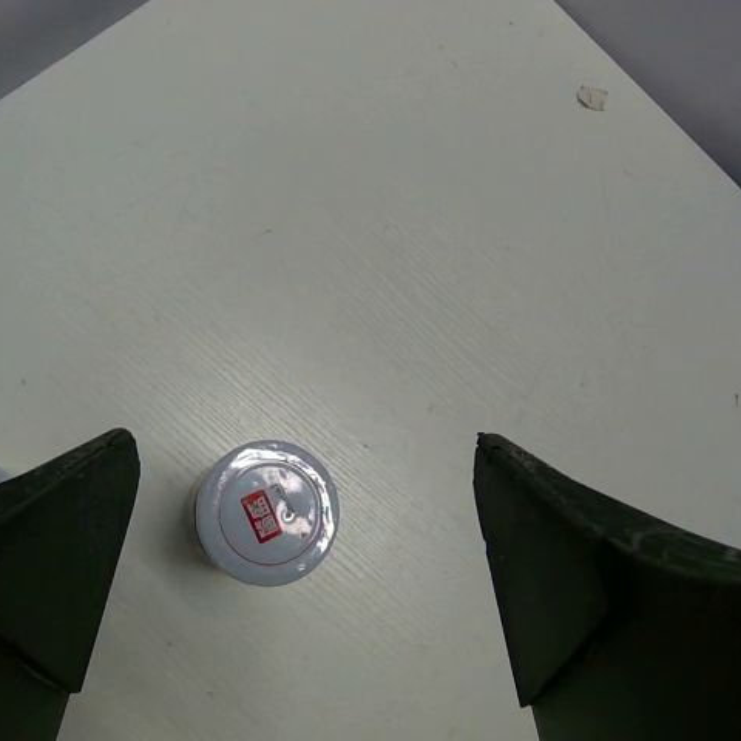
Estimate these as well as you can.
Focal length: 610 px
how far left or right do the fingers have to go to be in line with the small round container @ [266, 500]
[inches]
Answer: left 0.8 in
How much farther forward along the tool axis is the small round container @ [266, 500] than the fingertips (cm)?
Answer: about 3.9 cm
